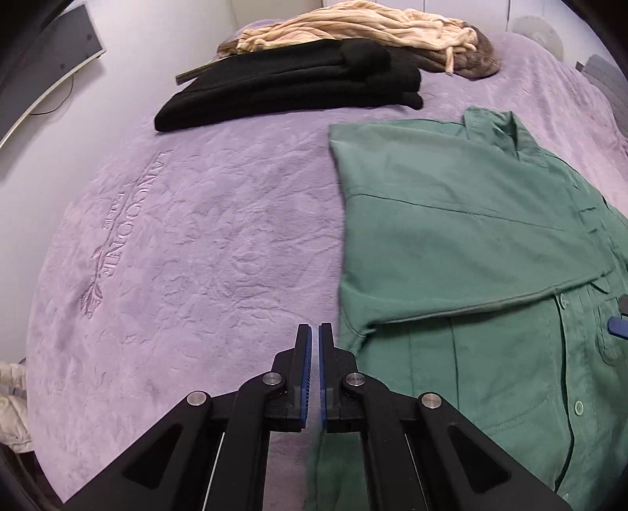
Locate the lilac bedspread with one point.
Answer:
(188,243)

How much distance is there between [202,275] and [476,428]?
200 millimetres

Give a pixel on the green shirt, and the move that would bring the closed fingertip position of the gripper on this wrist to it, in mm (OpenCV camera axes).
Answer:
(451,220), offset (109, -73, 40)

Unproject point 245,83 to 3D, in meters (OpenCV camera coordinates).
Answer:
(-0.103, -0.270, 0.268)

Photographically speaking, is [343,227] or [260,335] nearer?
[260,335]

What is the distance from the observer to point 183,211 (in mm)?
217

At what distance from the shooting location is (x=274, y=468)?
11.7 centimetres

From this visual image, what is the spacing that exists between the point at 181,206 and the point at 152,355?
0.15 meters

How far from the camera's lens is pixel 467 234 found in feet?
0.55

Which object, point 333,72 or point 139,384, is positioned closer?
point 139,384

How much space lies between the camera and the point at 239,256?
18.8 centimetres

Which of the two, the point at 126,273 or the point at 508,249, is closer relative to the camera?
the point at 508,249

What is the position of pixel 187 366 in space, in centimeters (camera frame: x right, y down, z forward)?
(-9.7, 7.4, 15.4)

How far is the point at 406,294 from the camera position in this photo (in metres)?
0.15

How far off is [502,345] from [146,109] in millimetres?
750

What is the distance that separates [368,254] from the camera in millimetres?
159

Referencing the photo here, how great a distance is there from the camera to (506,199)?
186 mm

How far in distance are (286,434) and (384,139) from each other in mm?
269

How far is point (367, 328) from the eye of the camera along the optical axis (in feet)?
0.47
